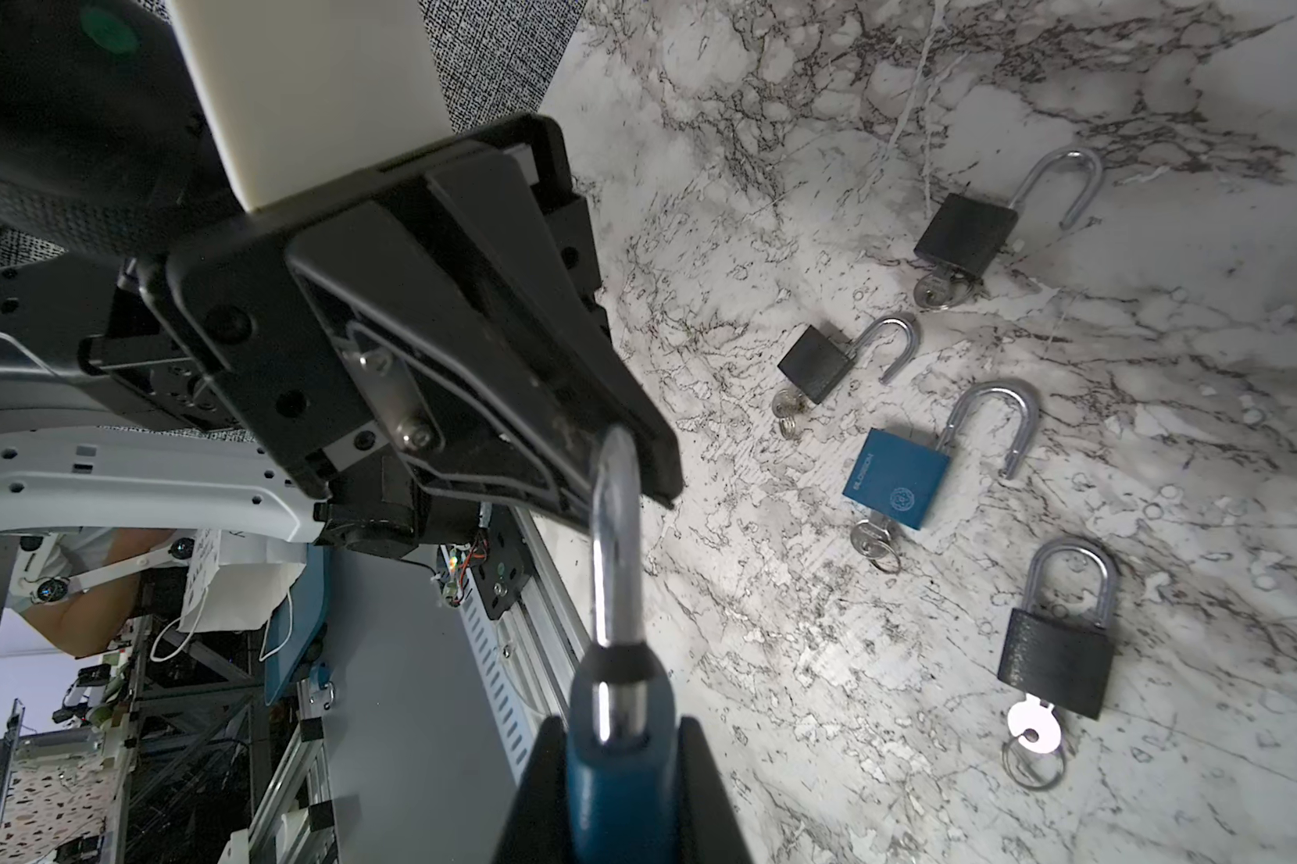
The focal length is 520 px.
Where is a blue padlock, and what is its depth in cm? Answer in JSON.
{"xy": [617, 810], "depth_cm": 6.2}
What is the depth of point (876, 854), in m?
0.239
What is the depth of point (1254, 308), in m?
0.183
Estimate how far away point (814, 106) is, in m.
0.321
